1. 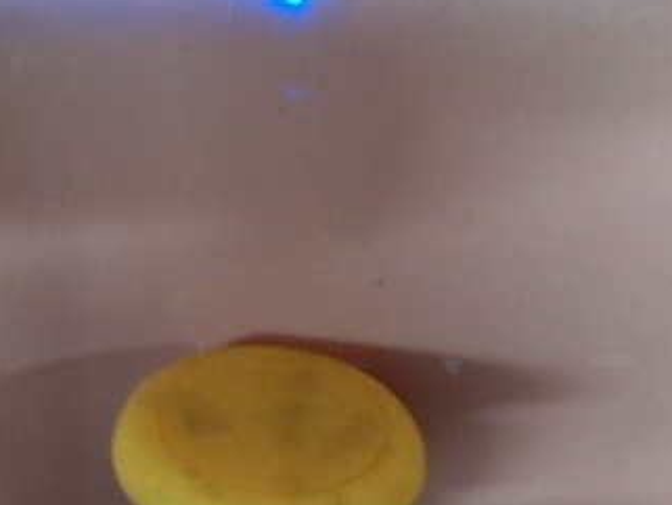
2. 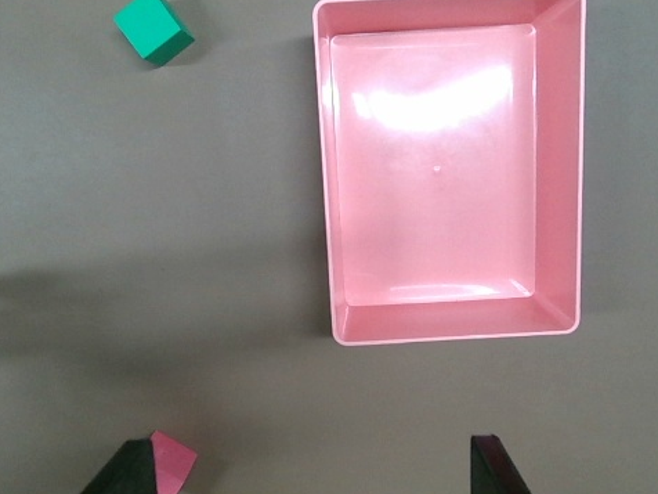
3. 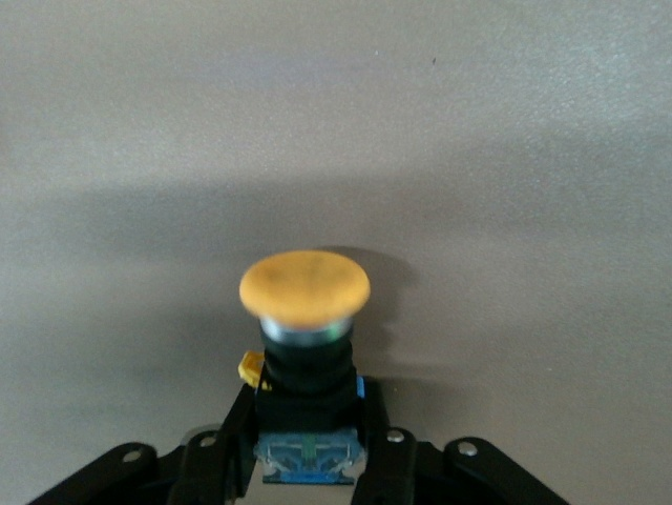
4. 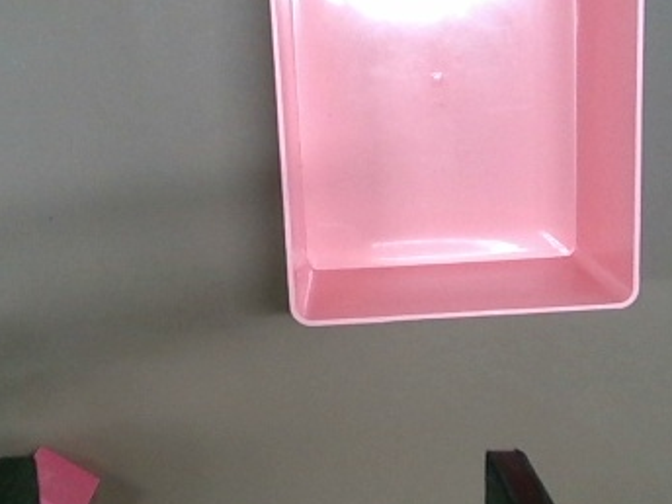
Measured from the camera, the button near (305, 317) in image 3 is 113 mm away.
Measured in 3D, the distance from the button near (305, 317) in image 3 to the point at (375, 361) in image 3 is 55 mm.
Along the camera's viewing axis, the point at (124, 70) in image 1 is 107 mm out.
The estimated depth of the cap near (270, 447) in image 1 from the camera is 104 mm.
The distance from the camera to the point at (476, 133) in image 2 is 577 mm.
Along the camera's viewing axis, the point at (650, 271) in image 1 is 116 mm out.
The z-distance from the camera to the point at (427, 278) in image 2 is 613 mm.
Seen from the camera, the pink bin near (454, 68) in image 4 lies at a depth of 583 mm.
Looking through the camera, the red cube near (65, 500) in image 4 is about 626 mm away.
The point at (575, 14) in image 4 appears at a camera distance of 572 mm.
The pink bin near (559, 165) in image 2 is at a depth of 527 mm.
